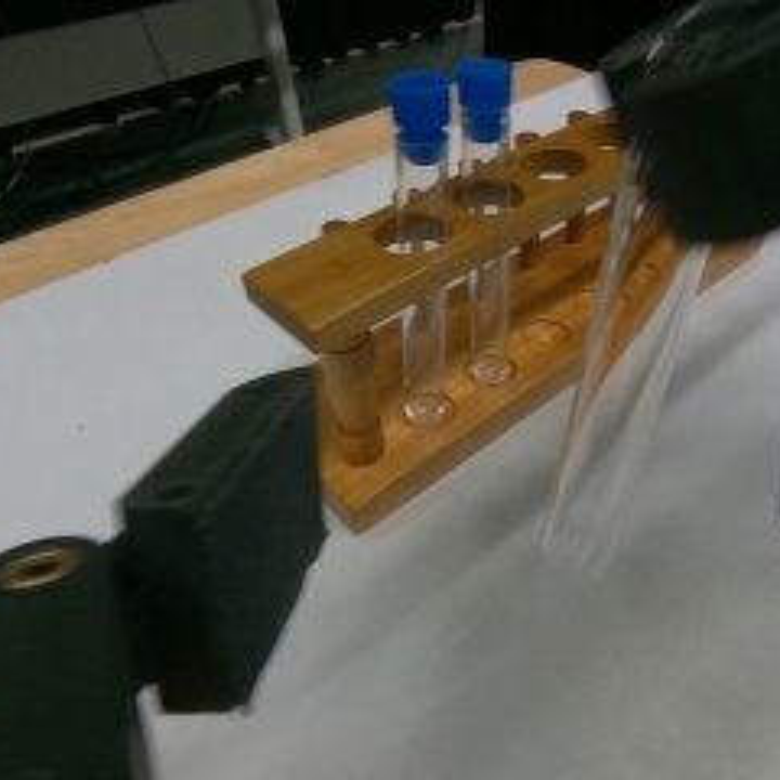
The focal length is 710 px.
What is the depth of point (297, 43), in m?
2.12
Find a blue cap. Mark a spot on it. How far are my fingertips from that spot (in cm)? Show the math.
Where the fingertips would meet: at (550, 438), depth: about 11.4 cm
Blue cap: at (420, 105), depth: about 17.7 cm
Forward = object depth - fingertip depth = 17.7 - 11.4 = 6.3 cm
Right of the fingertips: about -2.7 cm
Down from the fingertips: about -8.0 cm
Distance = sqrt(forward^2 + right^2 + down^2) = sqrt(6.3^2 + (-2.7)^2 + (-8.0)^2) = 10.5 cm
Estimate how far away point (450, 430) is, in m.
0.24
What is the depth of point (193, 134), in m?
1.91
